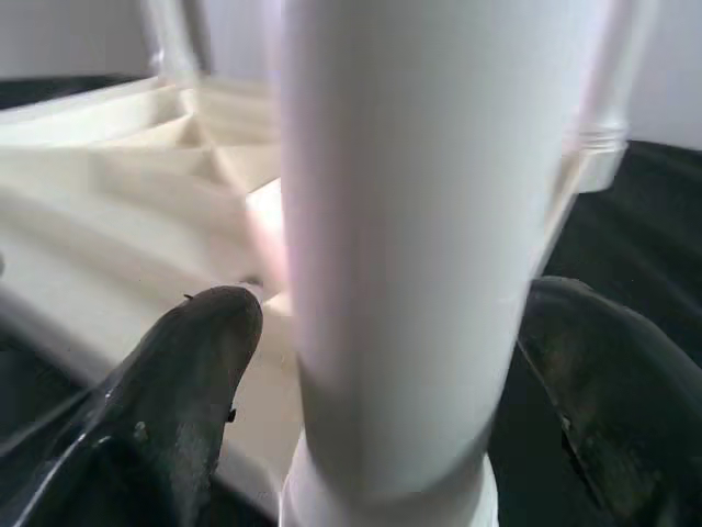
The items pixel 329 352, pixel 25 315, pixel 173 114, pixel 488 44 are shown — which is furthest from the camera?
pixel 173 114

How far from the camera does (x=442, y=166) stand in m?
0.052

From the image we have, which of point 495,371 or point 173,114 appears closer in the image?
point 495,371

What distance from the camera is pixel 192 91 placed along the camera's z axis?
46.9cm

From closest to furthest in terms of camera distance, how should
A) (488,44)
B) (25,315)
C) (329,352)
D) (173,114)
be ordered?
1. (488,44)
2. (329,352)
3. (25,315)
4. (173,114)

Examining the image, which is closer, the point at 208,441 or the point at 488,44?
the point at 488,44

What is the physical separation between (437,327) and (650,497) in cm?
3.6

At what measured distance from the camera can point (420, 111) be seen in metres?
0.050

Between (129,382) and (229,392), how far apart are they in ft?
0.074

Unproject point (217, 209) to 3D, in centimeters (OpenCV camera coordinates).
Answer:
(-7.7, -2.6, 26.6)

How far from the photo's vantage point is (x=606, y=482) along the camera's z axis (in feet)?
0.218

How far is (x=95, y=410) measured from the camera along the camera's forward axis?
59 mm

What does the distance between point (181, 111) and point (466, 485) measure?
43.7 centimetres

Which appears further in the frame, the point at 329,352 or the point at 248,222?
the point at 248,222

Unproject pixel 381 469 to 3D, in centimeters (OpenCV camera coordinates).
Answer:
(0.6, 3.6, 7.3)

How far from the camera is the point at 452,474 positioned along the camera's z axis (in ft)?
0.252

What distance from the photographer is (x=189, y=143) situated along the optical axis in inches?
14.19

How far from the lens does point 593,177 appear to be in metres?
0.285

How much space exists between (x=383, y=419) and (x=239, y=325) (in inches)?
1.29

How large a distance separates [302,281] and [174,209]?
0.771 ft

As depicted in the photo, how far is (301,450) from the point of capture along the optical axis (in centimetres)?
9.2

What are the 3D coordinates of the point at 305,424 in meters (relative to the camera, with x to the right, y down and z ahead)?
(-0.008, 0.033, 0.085)
